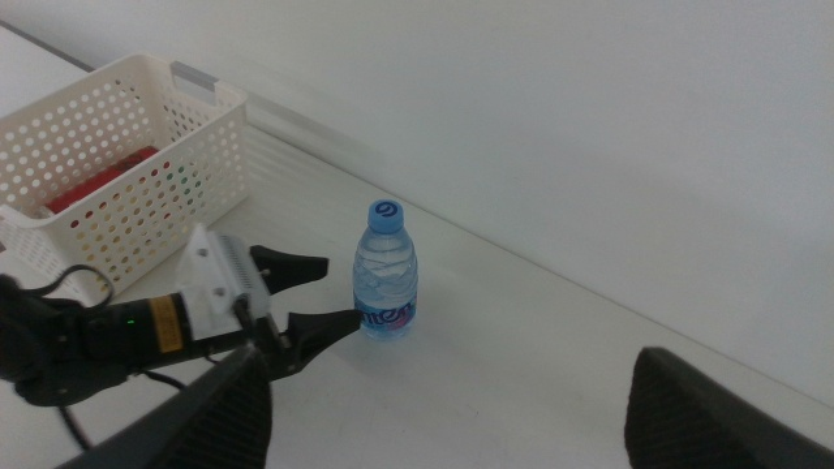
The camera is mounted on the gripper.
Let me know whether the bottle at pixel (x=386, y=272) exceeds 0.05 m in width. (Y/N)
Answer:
Y
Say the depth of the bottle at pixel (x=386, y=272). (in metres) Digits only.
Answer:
0.545
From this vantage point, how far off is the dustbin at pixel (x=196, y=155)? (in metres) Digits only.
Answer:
0.634
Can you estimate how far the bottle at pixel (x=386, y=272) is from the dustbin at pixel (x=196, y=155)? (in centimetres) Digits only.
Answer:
25.6
